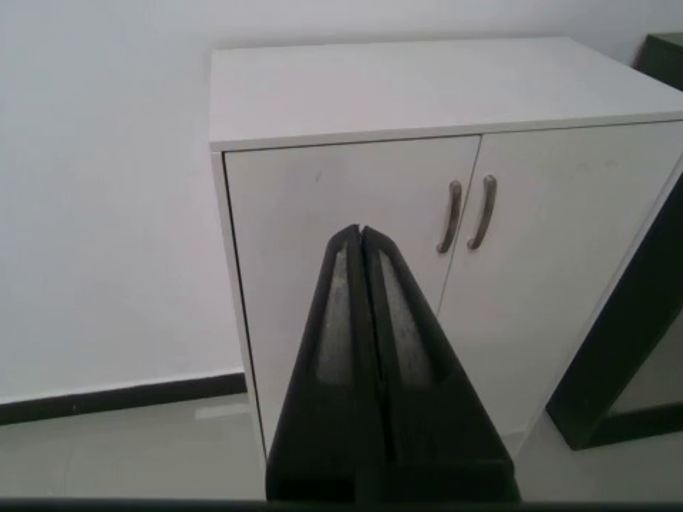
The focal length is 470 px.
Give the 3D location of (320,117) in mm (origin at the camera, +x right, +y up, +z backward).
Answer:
(-21, 139, -470)

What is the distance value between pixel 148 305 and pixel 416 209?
2.131 ft

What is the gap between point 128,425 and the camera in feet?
3.535

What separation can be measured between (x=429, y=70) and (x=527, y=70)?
0.134 meters

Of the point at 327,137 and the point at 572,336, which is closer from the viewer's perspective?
the point at 327,137

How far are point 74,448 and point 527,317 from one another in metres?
1.013

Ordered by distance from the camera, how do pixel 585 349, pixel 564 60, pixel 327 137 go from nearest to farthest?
pixel 327 137 < pixel 564 60 < pixel 585 349

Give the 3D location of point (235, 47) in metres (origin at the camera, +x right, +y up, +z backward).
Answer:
(-0.155, 0.303, -0.674)

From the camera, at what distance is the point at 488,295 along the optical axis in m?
0.659

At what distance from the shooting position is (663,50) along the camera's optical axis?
776mm

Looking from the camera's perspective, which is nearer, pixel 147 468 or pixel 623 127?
pixel 623 127

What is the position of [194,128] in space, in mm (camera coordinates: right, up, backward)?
(-233, 201, -729)

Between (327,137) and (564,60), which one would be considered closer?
(327,137)

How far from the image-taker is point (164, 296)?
3.061ft

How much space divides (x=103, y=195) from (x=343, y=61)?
45.7cm

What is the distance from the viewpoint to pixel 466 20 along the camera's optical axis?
2.377 ft

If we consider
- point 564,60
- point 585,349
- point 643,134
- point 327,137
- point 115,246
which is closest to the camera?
point 327,137

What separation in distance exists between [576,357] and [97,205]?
1.020 metres

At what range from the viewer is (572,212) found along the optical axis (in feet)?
1.933

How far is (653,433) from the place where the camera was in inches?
45.65

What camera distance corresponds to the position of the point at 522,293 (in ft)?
2.213

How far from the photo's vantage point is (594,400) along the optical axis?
3.327ft

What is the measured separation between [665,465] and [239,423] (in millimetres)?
1012
